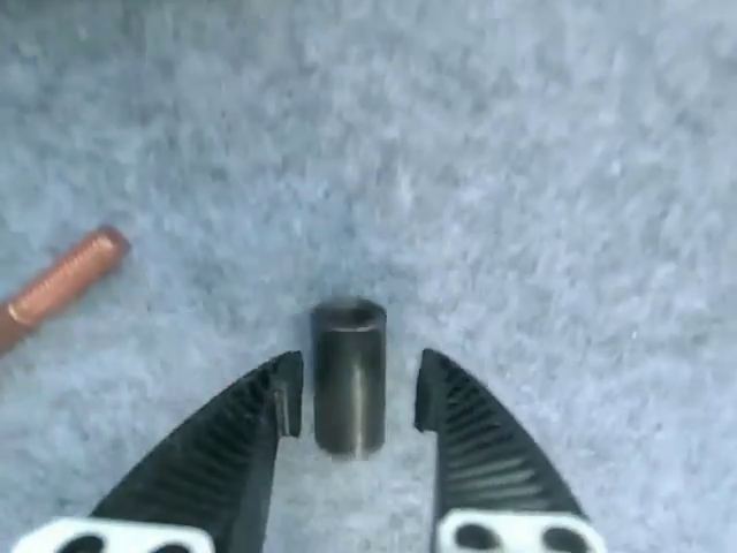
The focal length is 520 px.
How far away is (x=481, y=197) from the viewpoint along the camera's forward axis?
12.4 centimetres

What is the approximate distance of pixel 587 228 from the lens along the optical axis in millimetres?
125

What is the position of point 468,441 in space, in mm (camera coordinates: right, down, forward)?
(17, 31, 96)

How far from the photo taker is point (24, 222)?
0.130 meters

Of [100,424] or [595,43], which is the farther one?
[100,424]

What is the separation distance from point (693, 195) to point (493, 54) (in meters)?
0.057

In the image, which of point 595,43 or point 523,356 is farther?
point 523,356

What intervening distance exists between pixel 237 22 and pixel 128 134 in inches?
1.44

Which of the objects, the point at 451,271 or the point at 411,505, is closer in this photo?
the point at 451,271

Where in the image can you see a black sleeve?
(349, 334)

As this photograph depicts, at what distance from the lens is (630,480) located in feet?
0.489

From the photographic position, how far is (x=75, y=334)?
140 mm

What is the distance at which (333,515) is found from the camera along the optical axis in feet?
0.514

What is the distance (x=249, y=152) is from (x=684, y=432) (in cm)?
13.7

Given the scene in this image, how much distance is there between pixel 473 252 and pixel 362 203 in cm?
3.0

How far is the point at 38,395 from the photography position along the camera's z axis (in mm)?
147

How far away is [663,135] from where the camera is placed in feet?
0.385

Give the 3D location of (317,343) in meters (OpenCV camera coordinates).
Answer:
(-0.013, 0.015, 0.114)
